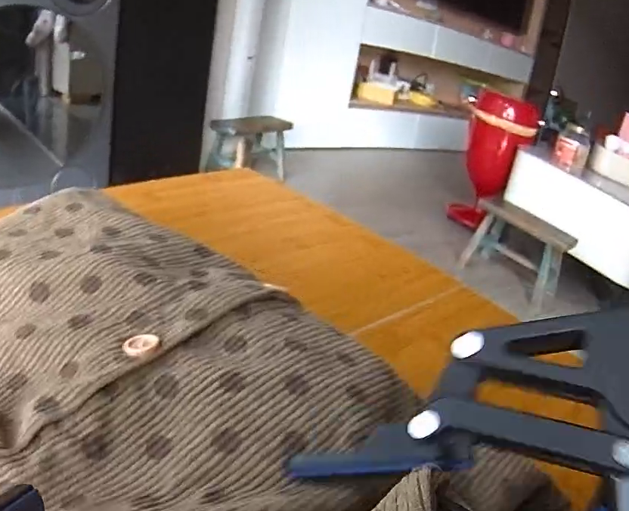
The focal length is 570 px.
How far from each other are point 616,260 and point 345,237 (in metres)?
1.51

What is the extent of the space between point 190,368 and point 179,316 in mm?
28

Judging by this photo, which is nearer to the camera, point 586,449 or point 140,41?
point 586,449

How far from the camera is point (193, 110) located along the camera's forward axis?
1815 mm

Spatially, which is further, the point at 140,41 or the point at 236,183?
the point at 140,41

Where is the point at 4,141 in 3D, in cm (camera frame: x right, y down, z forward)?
(-84.9, -35.3, 140.8)

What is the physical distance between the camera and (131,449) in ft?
0.60

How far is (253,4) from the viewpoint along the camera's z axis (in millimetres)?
2126

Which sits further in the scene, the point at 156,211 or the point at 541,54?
the point at 541,54

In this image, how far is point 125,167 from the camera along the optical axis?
1.72m

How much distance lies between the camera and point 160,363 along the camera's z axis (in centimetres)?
21.1

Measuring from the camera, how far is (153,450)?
7.22 inches

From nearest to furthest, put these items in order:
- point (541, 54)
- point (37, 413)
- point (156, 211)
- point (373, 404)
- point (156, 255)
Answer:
point (37, 413) → point (373, 404) → point (156, 255) → point (156, 211) → point (541, 54)

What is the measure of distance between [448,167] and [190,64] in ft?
5.74

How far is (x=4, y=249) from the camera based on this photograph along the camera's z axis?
25.3cm

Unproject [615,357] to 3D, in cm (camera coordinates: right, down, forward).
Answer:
(8.6, 2.5, 14.3)

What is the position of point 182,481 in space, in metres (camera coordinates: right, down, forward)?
(-0.044, 0.076, 0.176)

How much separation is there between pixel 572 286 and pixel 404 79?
1613mm

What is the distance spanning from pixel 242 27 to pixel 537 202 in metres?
1.28

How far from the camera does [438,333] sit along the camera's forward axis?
0.37 meters

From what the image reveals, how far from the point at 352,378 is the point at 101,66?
1.55m

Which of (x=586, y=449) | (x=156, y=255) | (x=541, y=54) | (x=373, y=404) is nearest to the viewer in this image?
(x=586, y=449)

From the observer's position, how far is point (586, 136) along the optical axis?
1.79 metres
